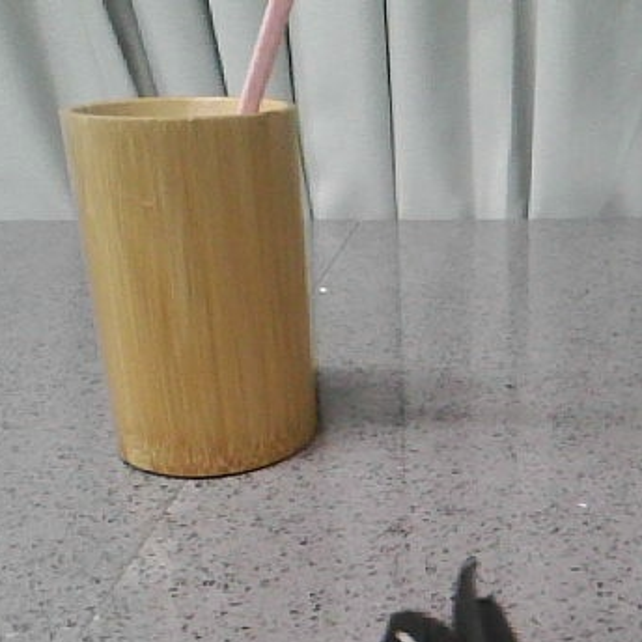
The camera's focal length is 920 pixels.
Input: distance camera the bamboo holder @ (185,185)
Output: 30.6 centimeters.
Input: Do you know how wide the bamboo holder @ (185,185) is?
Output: 7.7 centimeters.
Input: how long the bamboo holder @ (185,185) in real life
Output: 14.9 centimeters.
